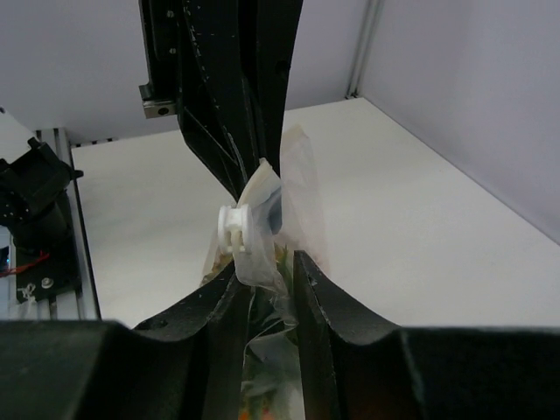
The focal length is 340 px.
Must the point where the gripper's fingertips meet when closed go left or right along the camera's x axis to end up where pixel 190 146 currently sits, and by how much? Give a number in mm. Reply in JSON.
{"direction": "left", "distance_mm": 48}

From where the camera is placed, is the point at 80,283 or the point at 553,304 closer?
the point at 80,283

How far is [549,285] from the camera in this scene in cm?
51.9

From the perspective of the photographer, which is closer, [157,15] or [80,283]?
[157,15]

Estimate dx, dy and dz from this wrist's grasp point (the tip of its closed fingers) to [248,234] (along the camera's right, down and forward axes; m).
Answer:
(-0.006, -0.013, -0.042)

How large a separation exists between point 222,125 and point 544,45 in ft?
2.096

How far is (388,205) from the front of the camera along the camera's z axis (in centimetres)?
61.6

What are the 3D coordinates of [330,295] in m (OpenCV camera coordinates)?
(0.014, 0.023, 0.096)

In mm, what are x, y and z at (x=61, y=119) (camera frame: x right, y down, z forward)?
(-433, -185, 672)

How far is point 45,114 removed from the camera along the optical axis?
653mm

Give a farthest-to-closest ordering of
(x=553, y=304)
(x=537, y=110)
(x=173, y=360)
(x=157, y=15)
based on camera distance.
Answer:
(x=537, y=110)
(x=553, y=304)
(x=157, y=15)
(x=173, y=360)

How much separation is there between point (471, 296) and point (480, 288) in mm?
26

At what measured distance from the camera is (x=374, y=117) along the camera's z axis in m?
0.847

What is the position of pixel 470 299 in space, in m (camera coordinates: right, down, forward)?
(0.272, 0.124, 0.486)

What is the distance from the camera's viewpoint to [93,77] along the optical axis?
64.8cm

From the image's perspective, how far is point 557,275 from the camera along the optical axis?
53.5 cm

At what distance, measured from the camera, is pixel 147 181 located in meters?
0.599

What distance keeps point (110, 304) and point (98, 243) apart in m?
0.108

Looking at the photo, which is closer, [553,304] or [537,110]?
[553,304]

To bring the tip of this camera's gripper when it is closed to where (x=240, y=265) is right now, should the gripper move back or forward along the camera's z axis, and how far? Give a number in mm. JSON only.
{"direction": "back", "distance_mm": 36}

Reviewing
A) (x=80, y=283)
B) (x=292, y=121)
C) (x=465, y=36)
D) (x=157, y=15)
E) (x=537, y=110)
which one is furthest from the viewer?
(x=292, y=121)

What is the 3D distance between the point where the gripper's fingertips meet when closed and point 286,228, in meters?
0.025

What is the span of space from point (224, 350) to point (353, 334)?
33 millimetres

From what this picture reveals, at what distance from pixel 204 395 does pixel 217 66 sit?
125 mm

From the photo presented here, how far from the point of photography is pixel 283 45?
0.496 ft

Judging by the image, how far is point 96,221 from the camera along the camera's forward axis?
20.61 inches

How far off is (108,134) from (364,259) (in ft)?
1.944
